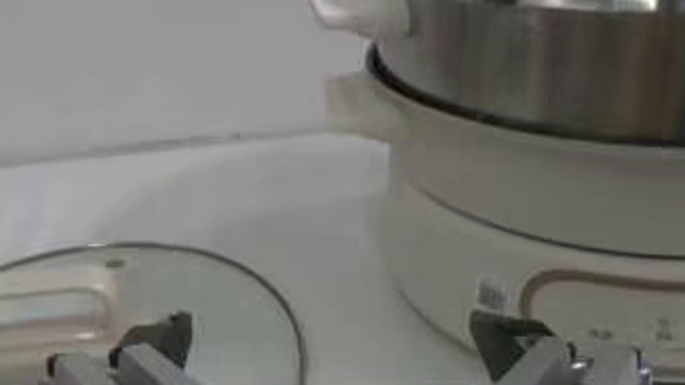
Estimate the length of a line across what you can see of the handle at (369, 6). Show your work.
True size ≈ 5.1 cm
Edge pixels: (310, 6), (405, 6)
Size in the image = 405 − 310 = 95 px
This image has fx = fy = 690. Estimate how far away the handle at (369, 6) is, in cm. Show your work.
Distance from the camera = focal length × true size / size in the image = 690 × 5.1 / 95 = 37.0 cm
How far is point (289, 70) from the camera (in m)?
0.690
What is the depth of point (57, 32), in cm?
65.0
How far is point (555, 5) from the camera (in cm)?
27.9
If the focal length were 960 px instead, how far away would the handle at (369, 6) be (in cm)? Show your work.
Distance from the camera = focal length × true size / size in the image = 960 × 5.1 / 95 = 51.5 cm
